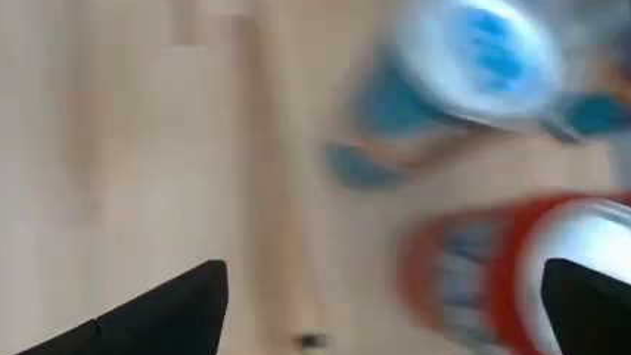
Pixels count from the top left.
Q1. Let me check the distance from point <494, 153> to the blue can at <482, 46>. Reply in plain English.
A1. About 15.5 cm.

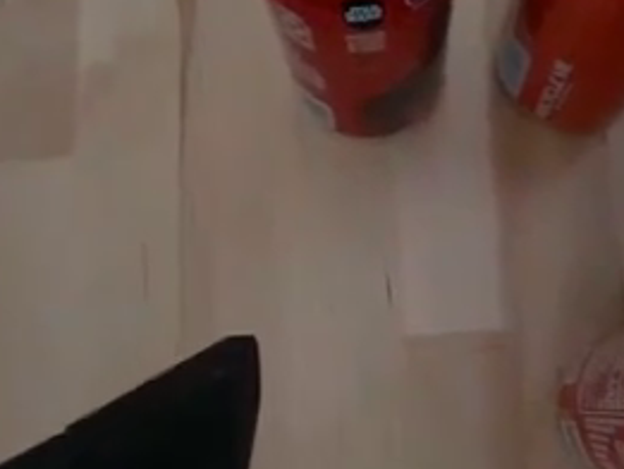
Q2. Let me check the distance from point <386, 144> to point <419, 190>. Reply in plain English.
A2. About 2.5 cm.

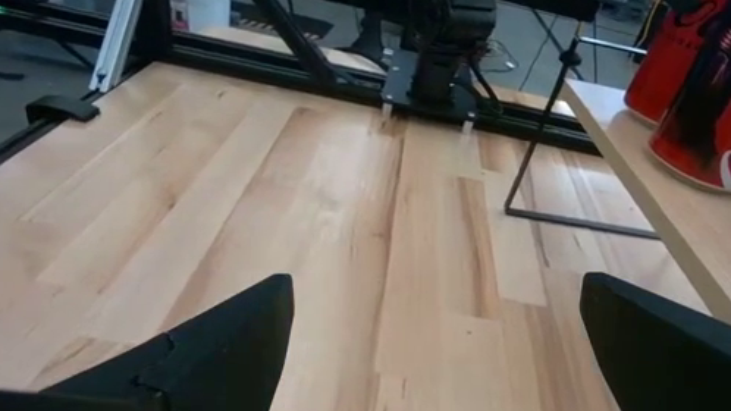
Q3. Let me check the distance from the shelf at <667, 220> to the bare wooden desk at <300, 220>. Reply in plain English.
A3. About 28.0 cm.

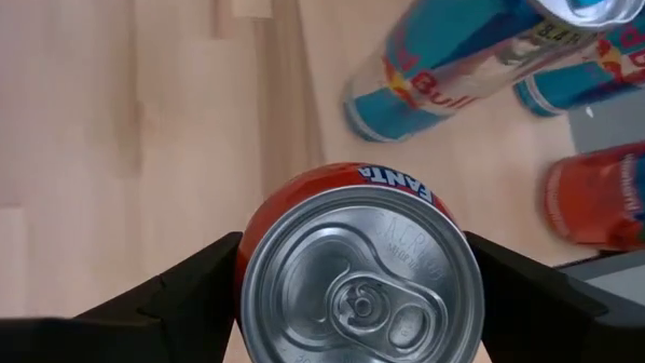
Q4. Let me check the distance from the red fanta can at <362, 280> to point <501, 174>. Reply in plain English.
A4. About 20.4 cm.

